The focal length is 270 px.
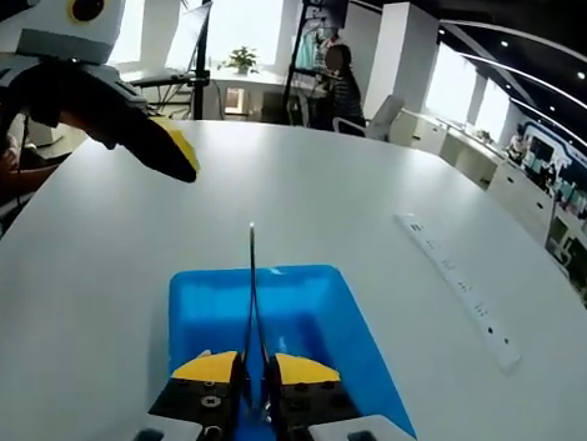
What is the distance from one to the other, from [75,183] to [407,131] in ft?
13.060

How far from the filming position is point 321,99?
218.6cm

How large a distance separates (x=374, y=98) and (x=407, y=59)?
911mm

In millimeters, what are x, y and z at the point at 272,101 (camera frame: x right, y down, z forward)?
(-190, -1281, 2642)

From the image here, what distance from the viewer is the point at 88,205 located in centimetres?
26.7

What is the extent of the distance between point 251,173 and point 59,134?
11.459ft

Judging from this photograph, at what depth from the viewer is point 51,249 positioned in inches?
7.62

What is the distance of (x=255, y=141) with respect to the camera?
22.05 inches

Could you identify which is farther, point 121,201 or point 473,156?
point 473,156

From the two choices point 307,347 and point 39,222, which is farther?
point 39,222

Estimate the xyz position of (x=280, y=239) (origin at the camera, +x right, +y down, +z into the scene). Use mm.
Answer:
(-15, 21, 295)

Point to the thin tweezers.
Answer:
[254, 296]

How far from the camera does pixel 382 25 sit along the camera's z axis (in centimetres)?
329.9

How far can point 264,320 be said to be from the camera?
0.652 feet

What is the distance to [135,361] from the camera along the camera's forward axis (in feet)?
0.467

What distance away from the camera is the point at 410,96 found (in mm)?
3611

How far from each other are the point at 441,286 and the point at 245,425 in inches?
10.69

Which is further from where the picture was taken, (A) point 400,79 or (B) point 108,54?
(A) point 400,79
